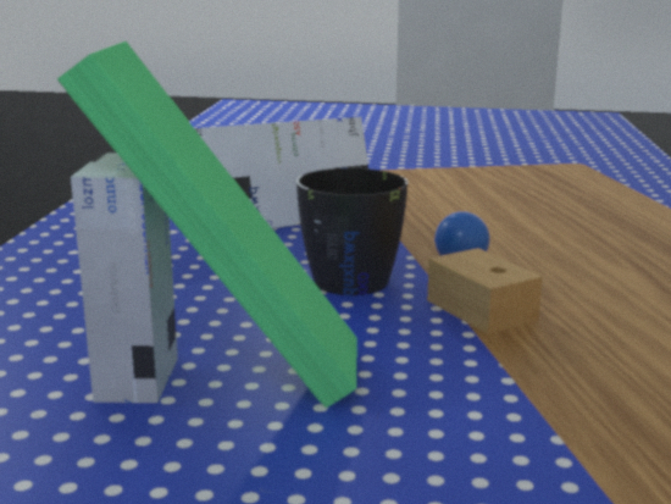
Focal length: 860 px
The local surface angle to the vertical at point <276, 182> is 21 degrees.
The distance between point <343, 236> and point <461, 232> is 105 millimeters.
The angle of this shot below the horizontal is 19 degrees.
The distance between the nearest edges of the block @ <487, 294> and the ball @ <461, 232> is 29 millimeters.
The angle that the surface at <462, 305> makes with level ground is 90 degrees.
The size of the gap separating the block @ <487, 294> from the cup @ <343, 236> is 29 millimeters.
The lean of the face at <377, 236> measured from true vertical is 8 degrees.
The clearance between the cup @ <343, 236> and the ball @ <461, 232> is 37 millimeters.
